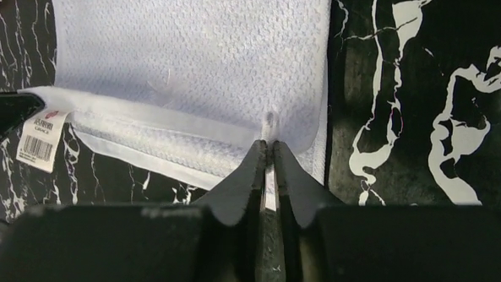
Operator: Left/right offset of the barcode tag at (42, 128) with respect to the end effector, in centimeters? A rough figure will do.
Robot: 23 centimeters left, approximately.
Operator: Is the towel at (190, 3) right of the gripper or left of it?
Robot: Left, judging by the image.
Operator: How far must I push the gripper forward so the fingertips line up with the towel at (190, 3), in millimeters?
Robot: Estimated 99 millimeters.
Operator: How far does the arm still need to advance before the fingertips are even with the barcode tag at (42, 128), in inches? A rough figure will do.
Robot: About 5 inches, forward only.
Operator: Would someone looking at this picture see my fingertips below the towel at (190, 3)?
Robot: Yes.
